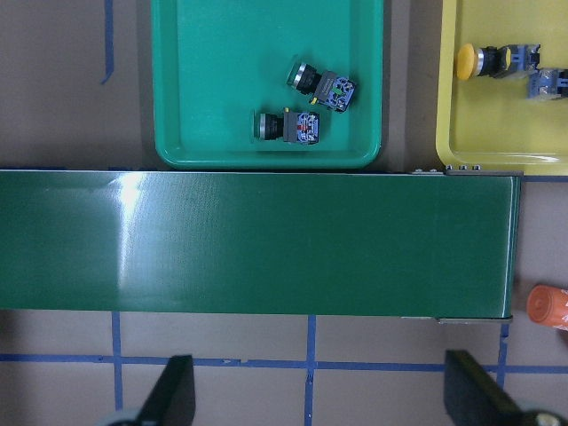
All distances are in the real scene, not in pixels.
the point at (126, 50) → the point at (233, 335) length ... 0.364 metres.
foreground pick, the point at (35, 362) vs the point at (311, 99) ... The point at (311, 99).
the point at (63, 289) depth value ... 0.443 metres.
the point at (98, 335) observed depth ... 0.524 metres.
